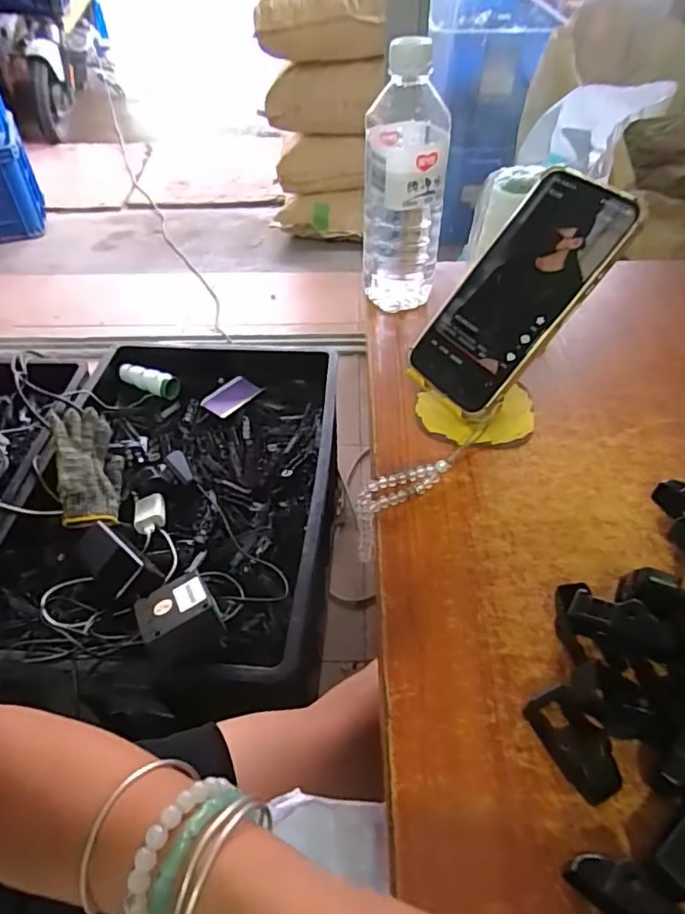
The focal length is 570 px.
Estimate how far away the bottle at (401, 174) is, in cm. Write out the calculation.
Edge pixels: (411, 35), (402, 312)
True size across the view: about 24.2 cm
Size in the image = sqrt((411 - 402)^2 + (312 - 35)^2) = 277 px
Depth = focal length * true size / size in the image = 570 * 24.2 / 277 = 49.8 cm
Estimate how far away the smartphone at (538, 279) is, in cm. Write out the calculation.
Edge pixels: (605, 186), (442, 395)
True size across the view: about 18.2 cm
Size in the image = sqrt((605 - 442)^2 + (395 - 186)^2) = 265 px
Depth = focal length * true size / size in the image = 570 * 18.2 / 265 = 39.1 cm
